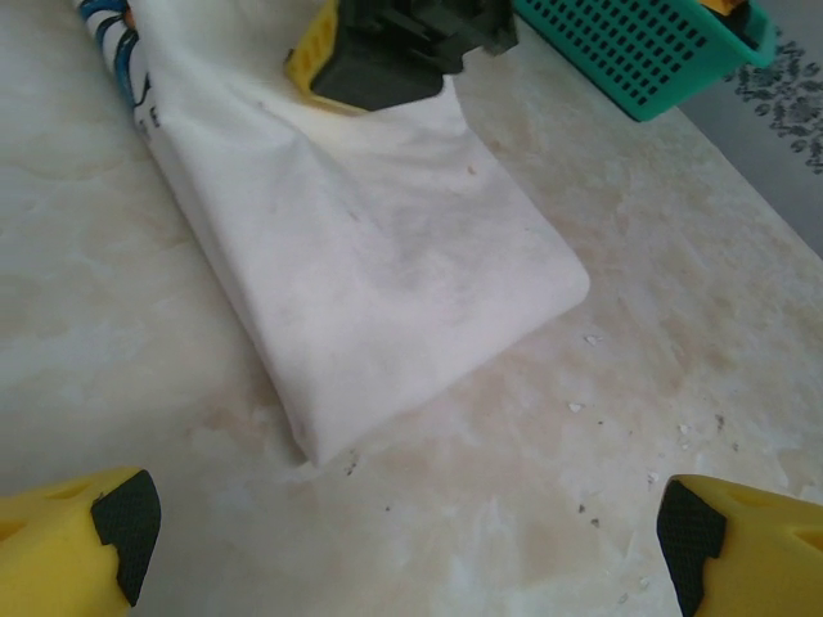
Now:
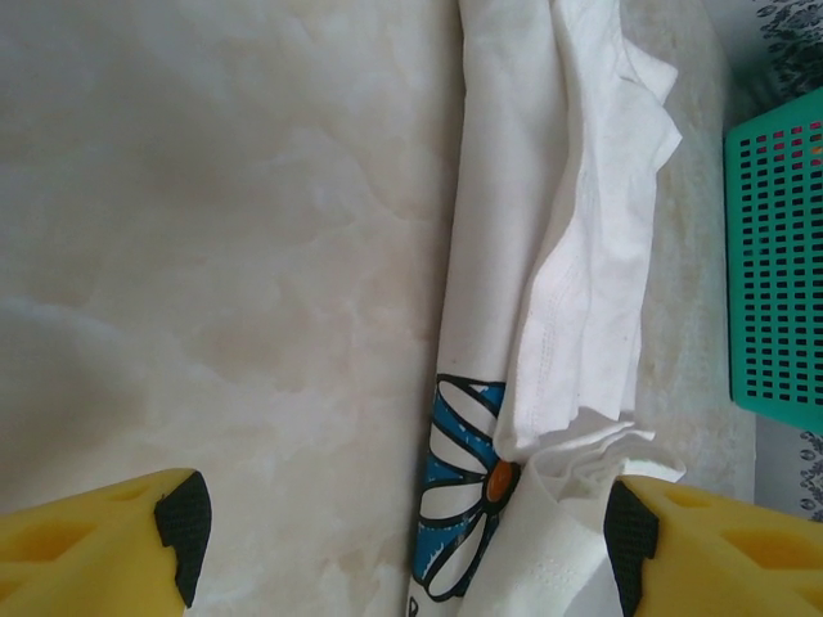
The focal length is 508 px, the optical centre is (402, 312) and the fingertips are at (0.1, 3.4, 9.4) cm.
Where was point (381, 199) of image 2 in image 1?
[54, 177]
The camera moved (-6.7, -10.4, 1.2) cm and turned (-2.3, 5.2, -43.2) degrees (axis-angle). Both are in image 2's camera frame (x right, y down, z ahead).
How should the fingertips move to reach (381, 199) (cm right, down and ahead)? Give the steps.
In image 1: (54, 177)
Lens distortion: small
With the camera's turn undone = (54, 177) rotated by (2.3, -5.2, 43.2) degrees = (193, -87)
Disparity in y = -87 - 199 = -286 px
Pixels from centre = -87 - 312 = -399 px
Depth = (focal length · move down - pixels from centre · move ahead) / disparity = (508 · (-10.4) - (-399) · 1.2) / (-286) = (-5283.2 - (-478.8)) / (-286) = -4804.4 / (-286) = 16.8 cm
Right of the camera = (x - centre x) · depth / focal length = (381 - 402) · 16.8 / 508 = -0.7 cm
Down from the camera = (y - centre y) · depth / focal length = (199 - 312) · 16.8 / 508 = -3.7 cm
From the fingertips = (right, down, depth) - fingertips = (-0.7, -3.7, 16.8) - (0.1, 3.4, 9.4) = (-0.8, -7.1, 7.4) cm
Would closing now pinch that exact spot? no
